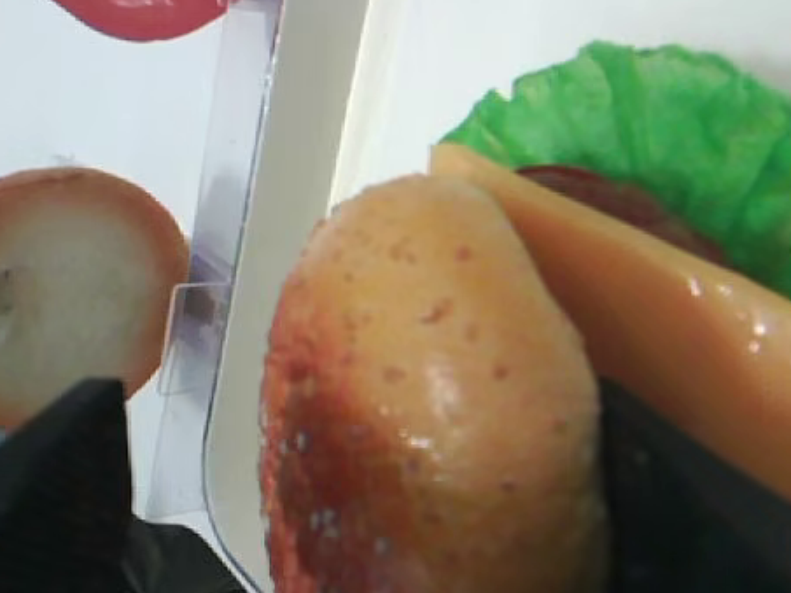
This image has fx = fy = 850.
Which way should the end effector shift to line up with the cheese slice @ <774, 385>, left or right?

I'd say right.

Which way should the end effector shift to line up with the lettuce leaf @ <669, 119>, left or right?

I'd say right.

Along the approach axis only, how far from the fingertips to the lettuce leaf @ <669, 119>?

50 mm in the pointing direction.

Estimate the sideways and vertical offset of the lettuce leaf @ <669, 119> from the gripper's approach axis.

The gripper should go 60 mm right and 34 mm up.

